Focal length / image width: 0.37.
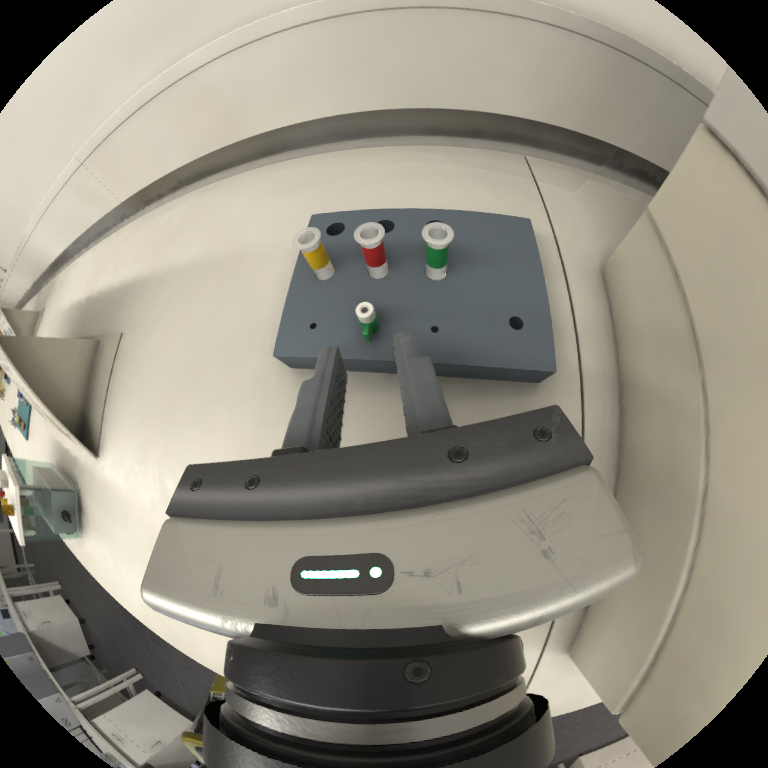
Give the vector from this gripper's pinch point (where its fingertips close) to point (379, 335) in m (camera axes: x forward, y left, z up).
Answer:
(0.045, -0.005, 0.019)

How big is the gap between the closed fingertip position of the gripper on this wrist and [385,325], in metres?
0.054

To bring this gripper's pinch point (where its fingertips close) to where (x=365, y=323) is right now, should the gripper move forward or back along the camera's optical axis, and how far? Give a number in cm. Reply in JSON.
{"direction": "forward", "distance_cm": 3.0}

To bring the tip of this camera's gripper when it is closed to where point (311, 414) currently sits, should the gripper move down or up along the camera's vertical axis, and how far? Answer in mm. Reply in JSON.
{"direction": "down", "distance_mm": 27}

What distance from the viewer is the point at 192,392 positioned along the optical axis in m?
0.248

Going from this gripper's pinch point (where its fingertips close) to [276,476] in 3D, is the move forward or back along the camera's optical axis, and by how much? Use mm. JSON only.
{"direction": "back", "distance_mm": 88}

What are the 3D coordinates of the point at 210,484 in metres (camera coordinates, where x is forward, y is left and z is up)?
(0.064, 0.048, -0.028)

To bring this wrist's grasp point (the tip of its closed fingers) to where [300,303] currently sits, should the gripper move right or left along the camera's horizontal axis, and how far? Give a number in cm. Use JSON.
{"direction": "left", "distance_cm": 5.8}

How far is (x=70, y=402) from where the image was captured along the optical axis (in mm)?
246

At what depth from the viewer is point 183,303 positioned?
0.281 meters

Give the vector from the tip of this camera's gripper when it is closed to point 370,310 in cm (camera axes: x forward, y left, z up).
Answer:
(2.2, 0.1, 3.1)

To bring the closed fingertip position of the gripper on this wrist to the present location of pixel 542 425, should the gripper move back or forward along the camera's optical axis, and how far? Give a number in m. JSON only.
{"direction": "back", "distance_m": 0.092}

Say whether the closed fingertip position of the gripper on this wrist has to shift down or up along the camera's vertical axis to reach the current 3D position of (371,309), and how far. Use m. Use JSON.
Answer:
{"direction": "up", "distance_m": 0.031}

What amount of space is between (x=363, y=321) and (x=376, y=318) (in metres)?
0.010

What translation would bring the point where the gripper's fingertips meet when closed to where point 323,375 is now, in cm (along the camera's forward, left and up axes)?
(-2.9, 1.9, -1.2)

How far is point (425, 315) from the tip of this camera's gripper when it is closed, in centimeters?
6.7

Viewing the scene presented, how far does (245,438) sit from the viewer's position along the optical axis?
22.8 centimetres

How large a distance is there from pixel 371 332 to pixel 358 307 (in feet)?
0.073

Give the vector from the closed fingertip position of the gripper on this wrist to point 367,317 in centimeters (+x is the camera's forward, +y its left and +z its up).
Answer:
(2.2, 0.2, 2.6)
